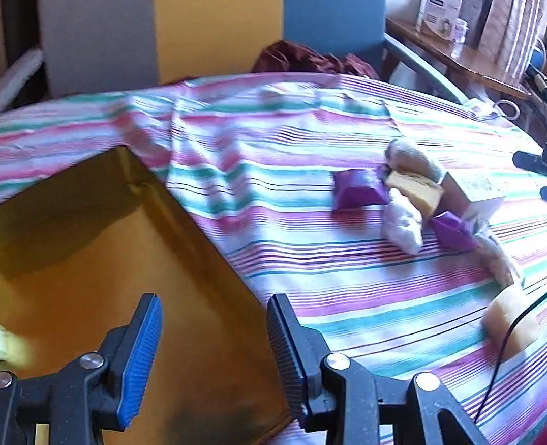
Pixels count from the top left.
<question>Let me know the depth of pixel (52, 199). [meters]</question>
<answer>about 0.251 meters</answer>
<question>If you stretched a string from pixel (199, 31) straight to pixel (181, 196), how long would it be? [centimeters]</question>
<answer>about 72.7 centimeters</answer>
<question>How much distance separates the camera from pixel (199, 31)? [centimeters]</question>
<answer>about 77.7 centimeters</answer>
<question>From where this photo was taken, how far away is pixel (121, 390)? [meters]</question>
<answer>about 0.064 meters</answer>
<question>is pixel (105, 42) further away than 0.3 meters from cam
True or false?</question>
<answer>true</answer>
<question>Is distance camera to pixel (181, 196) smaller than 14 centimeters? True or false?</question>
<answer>false</answer>
